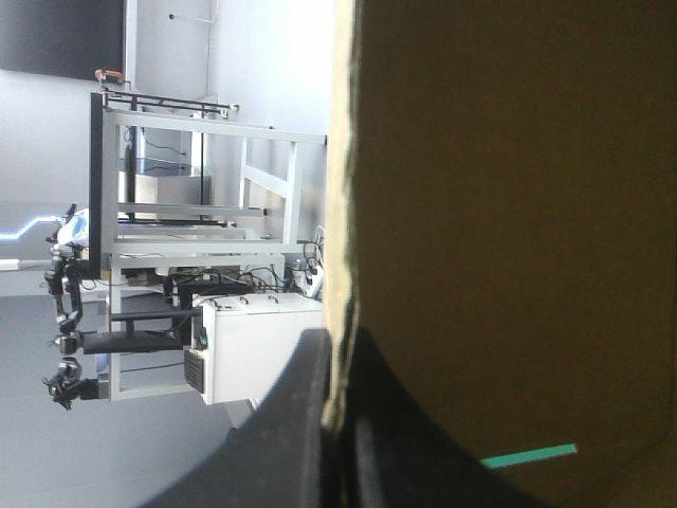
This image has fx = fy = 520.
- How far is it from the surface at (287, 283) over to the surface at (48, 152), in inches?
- 94.5 in.
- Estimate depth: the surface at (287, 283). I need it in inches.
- 127.1 in.
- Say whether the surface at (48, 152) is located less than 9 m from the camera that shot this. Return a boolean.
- True
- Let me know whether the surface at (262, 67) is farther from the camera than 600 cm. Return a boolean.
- False
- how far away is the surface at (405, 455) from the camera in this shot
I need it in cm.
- 6.9 cm.
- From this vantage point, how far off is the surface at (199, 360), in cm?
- 263.0 cm.
